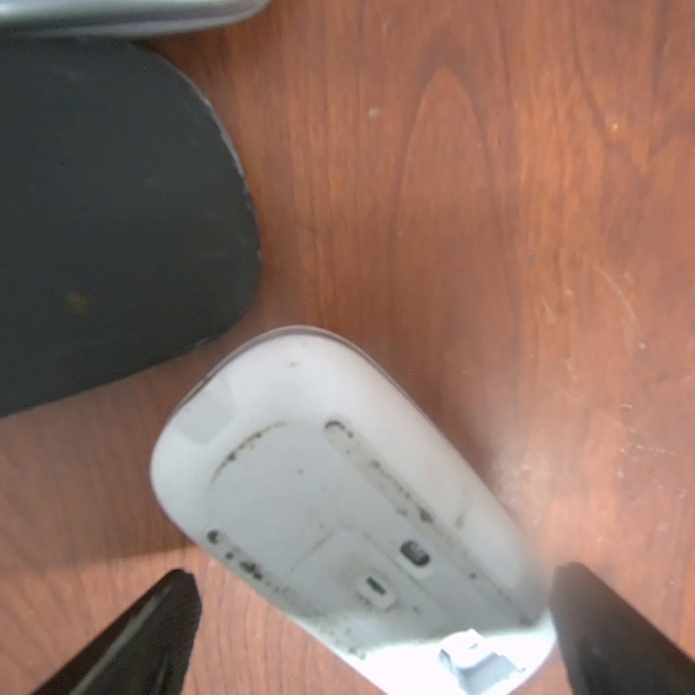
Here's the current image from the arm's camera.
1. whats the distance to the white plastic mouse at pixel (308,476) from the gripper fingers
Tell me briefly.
Looks like 4cm.
